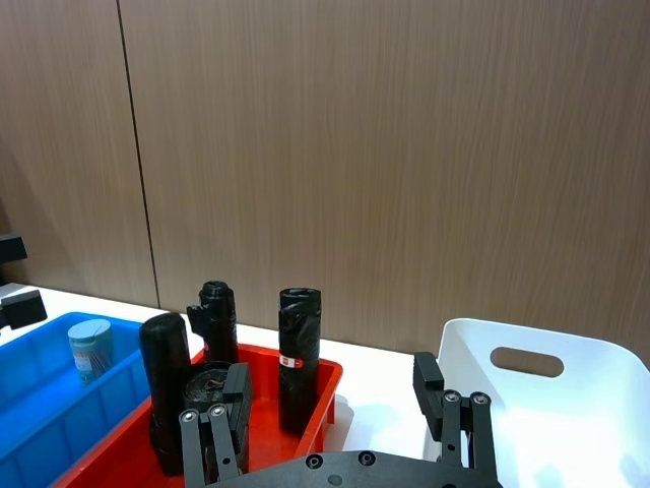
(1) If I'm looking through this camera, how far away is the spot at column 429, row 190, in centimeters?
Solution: It's about 53.7 cm away.
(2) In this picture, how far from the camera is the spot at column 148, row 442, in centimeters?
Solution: Somewhere near 39.5 cm.
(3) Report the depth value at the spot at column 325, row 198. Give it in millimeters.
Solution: Its depth is about 586 mm.
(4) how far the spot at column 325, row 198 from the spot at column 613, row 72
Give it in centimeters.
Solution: About 37.1 cm.
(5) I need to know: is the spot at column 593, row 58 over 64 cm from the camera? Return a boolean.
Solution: false
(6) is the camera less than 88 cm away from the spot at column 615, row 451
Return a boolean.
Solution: true
